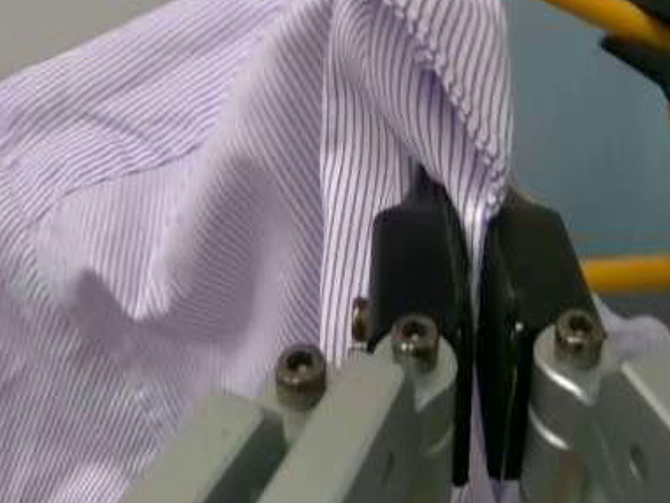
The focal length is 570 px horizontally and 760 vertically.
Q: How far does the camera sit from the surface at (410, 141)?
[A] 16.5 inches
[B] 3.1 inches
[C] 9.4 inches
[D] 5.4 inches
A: D
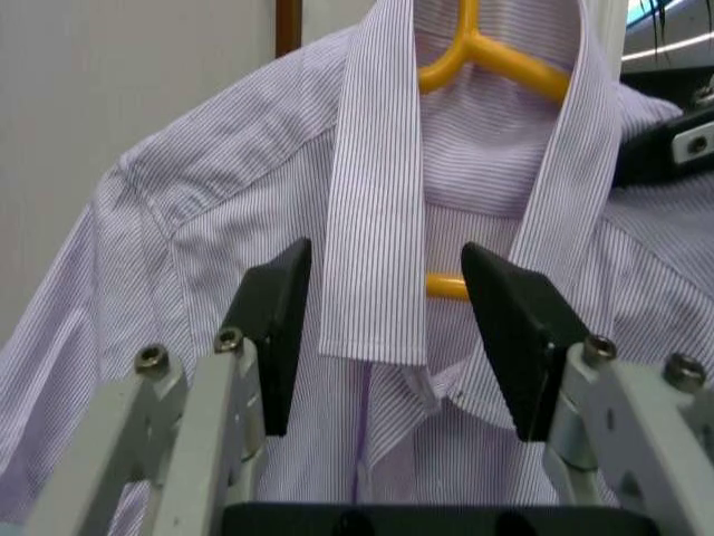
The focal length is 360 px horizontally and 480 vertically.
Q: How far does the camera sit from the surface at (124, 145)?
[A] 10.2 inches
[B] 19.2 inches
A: B
